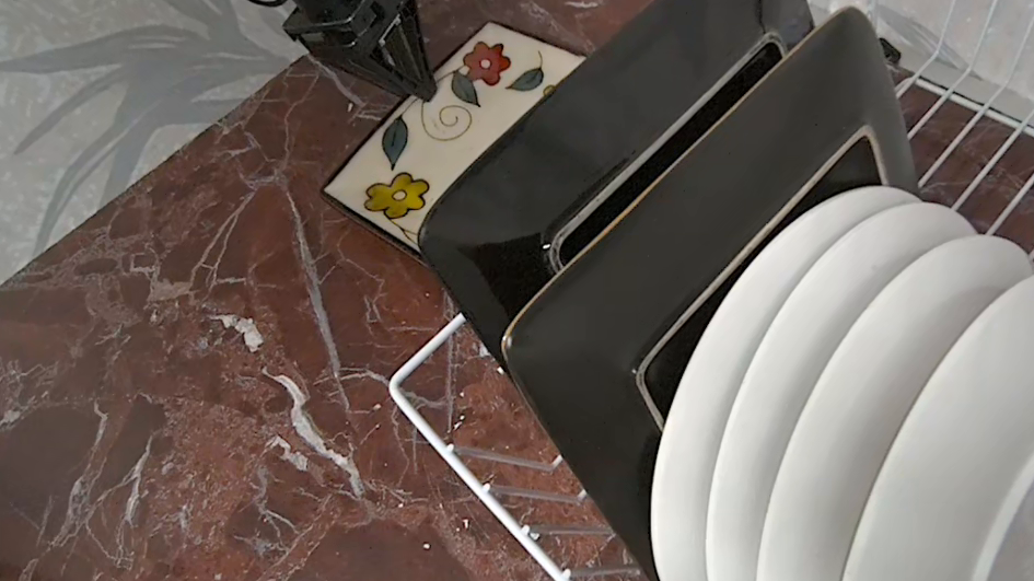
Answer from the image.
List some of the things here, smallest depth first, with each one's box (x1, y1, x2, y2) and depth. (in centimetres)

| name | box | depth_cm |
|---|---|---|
| black rectangular plate | [506, 10, 917, 581] | 25.3 |
| floral ceramic tile | [325, 23, 581, 251] | 58.2 |

